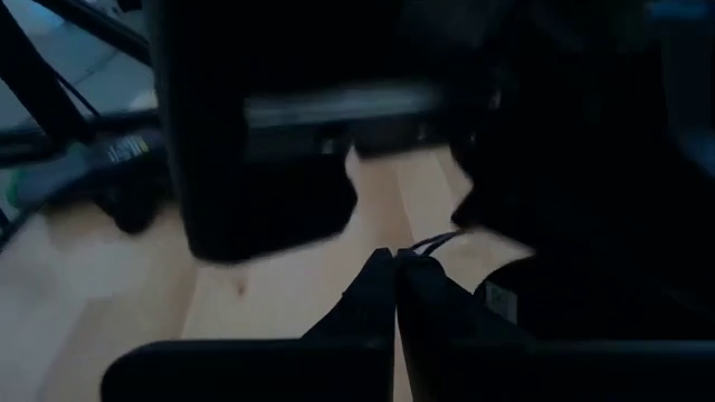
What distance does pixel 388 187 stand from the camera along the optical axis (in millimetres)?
340

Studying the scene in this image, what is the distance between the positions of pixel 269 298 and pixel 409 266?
0.643 ft

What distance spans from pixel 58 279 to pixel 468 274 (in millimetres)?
333

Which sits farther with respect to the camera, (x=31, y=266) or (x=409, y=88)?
(x=31, y=266)

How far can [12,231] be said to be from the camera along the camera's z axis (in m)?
0.35

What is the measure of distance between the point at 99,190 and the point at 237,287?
0.668ft

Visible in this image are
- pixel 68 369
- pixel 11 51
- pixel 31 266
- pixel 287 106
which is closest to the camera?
pixel 287 106

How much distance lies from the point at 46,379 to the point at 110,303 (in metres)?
0.06

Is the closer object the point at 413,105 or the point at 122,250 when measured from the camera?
the point at 413,105

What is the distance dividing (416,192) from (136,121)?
14.07 inches

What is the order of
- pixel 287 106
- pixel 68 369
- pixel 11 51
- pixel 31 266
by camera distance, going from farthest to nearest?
1. pixel 11 51
2. pixel 31 266
3. pixel 68 369
4. pixel 287 106

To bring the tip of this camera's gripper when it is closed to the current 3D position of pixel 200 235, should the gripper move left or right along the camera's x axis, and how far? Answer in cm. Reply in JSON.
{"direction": "left", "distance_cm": 3.7}

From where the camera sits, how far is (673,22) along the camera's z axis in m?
0.06

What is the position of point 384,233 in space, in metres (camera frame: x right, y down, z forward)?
(0.020, 0.026, 0.296)

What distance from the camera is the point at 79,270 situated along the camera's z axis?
30.5cm

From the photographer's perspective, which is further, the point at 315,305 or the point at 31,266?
the point at 31,266

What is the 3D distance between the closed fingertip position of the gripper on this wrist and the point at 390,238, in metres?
0.18

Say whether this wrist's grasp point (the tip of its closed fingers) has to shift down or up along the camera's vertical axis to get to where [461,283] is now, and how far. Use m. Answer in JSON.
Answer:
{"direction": "down", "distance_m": 0.038}

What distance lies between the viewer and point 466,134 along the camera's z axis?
0.08m

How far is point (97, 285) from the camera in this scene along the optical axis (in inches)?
11.43

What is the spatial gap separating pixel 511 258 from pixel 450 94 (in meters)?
0.22

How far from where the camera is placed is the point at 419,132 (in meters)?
0.07

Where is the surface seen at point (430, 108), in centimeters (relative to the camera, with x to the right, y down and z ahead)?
(1.3, -1.8, 6.8)

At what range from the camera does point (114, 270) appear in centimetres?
30.1

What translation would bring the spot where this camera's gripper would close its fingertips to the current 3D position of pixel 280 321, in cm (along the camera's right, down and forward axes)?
(-6.5, 6.3, 13.8)

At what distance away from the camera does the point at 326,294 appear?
0.850 ft

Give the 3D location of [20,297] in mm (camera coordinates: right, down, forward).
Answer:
(-275, 77, 290)
